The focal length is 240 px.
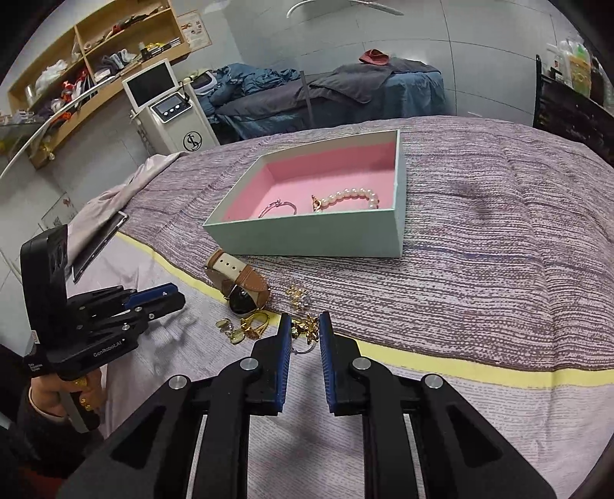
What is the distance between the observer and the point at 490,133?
238mm

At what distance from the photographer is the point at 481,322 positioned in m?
0.12

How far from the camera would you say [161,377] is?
169 millimetres

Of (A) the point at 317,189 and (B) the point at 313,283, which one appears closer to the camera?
(B) the point at 313,283

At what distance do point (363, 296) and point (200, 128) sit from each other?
1.59 meters

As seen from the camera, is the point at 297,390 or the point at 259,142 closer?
the point at 297,390

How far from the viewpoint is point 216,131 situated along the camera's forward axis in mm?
1668

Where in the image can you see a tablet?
(100,246)

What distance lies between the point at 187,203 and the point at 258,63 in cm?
240.7

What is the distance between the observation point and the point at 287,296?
196 millimetres

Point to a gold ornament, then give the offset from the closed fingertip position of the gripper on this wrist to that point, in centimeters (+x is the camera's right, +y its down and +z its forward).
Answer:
[304, 327], offset (-0.2, 1.4, 3.9)

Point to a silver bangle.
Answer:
(276, 207)

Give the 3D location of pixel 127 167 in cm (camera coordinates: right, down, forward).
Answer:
(-146.4, -74.6, 139.9)

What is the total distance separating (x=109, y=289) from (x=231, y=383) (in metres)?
0.22

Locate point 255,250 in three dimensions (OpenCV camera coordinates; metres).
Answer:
(-0.053, -0.008, 0.240)

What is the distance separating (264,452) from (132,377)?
0.17 meters

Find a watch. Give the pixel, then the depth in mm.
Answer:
(242, 283), 168 mm

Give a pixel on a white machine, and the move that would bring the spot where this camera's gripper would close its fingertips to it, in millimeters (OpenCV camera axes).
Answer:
(173, 114), offset (-822, -922, 947)

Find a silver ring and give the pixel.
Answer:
(302, 349)

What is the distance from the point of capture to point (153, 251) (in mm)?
323

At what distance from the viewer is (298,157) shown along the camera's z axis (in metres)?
0.30

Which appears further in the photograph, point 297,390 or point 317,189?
point 317,189

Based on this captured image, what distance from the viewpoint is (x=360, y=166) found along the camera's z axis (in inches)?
10.99
